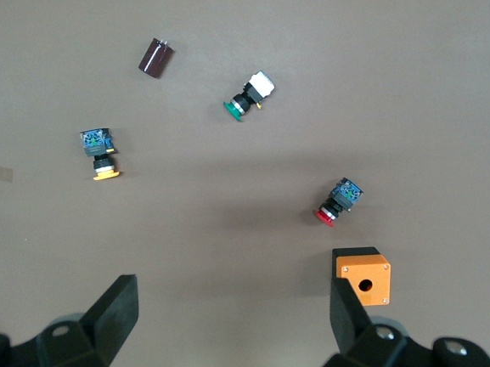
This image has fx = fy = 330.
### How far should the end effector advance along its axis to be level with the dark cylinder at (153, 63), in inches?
13.5 inches or so.

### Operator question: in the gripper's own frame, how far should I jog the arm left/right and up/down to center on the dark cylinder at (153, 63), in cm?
Move 14.2 centimetres to the left and 17.1 centimetres up.

